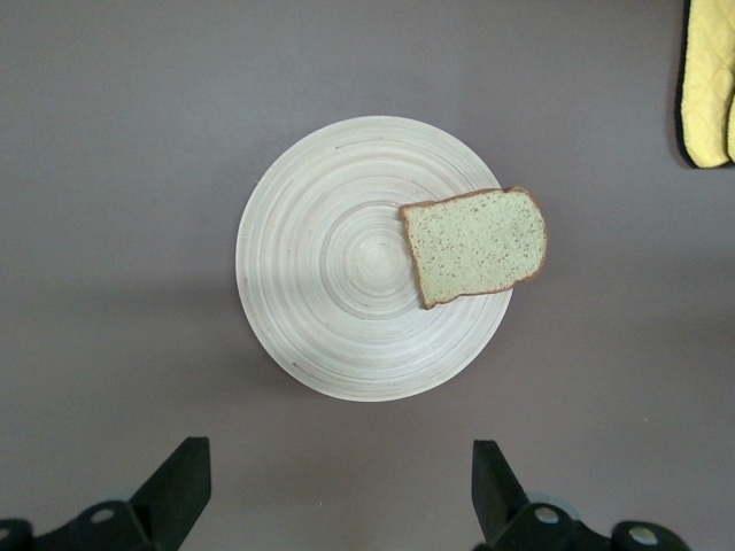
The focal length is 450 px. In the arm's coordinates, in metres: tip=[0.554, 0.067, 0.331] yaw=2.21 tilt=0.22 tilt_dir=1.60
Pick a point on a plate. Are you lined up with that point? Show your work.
Plate: at (325, 270)
Spot straight below the gripper: (306, 277)
Error right in the picture ≈ 0.021 m
Error up in the picture ≈ 0.006 m
Picture right, in the arm's axes = (cos(yaw), sin(yaw)) = (cos(2.21), sin(2.21)) = (-0.597, 0.803)
Picture up, in the arm's axes = (-sin(yaw), cos(yaw)) = (-0.803, -0.597)
Move = error right * picture right + error up * picture up = 0.021 * (-0.597, 0.803) + 0.006 * (-0.803, -0.597) = (-0.017, 0.013) m
Target = tip + move = (0.554, 0.067) + (-0.017, 0.013) = (0.537, 0.080) m
Distance to move = sqrt((-0.017)^2 + 0.013^2) = 0.021 m
Lined up (within 0.02 m)? 0.021 >= 0.02, so no
